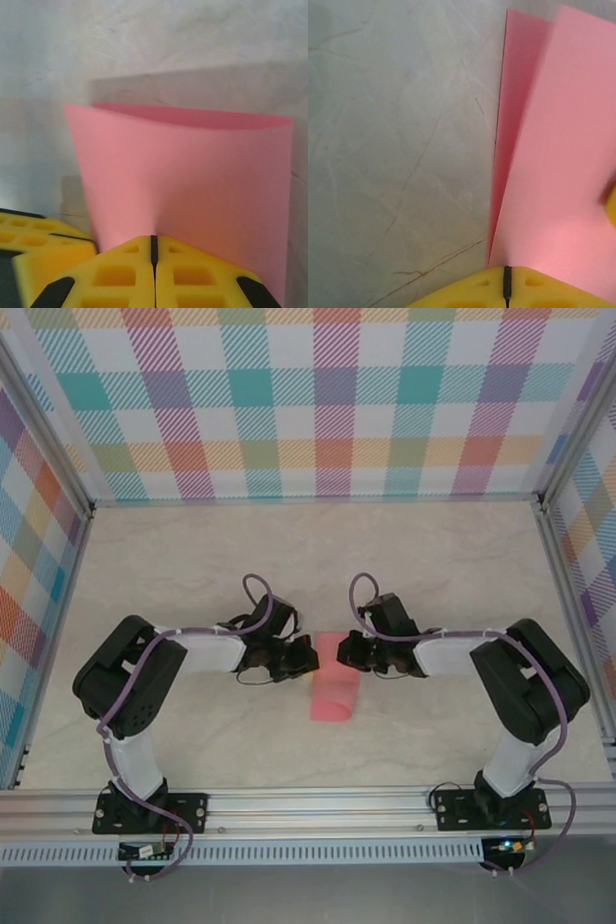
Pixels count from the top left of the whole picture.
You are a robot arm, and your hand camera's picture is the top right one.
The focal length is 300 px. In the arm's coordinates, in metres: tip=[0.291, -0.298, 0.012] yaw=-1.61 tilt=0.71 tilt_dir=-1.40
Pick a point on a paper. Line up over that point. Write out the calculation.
Paper: at (593, 137)
Going straight down, the gripper lands at: (504, 280)
Gap right in the image: about 0.038 m
Gap up in the image: about 0.041 m
Image right, in the arm's axes = (cos(yaw), sin(yaw)) = (cos(-1.61), sin(-1.61)) = (-0.039, -0.999)
Image up, in the arm's axes = (-sin(yaw), cos(yaw)) = (0.999, -0.039)
Move = gap right * image right + gap up * image up = 0.038 * (-0.039, -0.999) + 0.041 * (0.999, -0.039) = (0.039, -0.040) m
Goal = tip + move = (0.291, -0.298) + (0.039, -0.040) = (0.330, -0.338) m
Length of the move = sqrt(0.039^2 + (-0.040)^2) = 0.056 m
Already lined up (within 0.02 m)? 0.056 >= 0.02, so no
